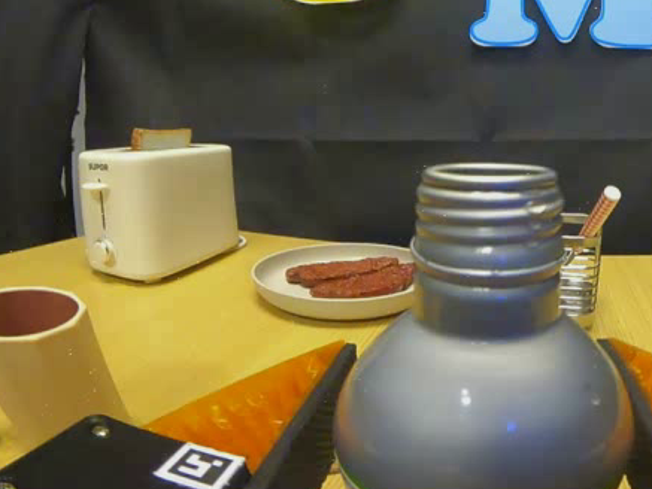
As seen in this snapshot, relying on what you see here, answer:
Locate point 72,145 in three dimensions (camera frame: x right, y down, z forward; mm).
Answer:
(-639, -231, 1065)

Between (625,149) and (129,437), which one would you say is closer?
(129,437)

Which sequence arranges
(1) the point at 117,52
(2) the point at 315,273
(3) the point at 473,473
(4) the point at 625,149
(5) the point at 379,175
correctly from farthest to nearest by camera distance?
(1) the point at 117,52 > (5) the point at 379,175 > (4) the point at 625,149 > (2) the point at 315,273 > (3) the point at 473,473

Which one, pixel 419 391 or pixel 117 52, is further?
pixel 117 52

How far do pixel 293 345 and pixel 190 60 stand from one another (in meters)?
0.735

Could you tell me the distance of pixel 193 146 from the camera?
2.062 feet

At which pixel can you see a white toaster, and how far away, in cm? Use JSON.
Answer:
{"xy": [157, 206], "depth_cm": 54.5}

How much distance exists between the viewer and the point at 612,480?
83 mm

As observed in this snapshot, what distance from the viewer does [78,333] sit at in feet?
0.627

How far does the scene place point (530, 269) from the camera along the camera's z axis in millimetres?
88

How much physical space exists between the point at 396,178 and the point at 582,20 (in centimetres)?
41.6

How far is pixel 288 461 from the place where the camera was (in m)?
0.099

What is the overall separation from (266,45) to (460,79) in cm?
36.0

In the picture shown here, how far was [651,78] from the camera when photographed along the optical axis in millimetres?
570

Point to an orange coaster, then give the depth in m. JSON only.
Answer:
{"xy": [252, 404], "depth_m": 0.122}

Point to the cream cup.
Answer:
(27, 357)

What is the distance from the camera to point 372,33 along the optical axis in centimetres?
72.7

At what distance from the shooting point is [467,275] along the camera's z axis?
0.090 m

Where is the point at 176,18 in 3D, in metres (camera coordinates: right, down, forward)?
(-0.339, -0.495, 0.875)

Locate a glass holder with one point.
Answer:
(584, 261)
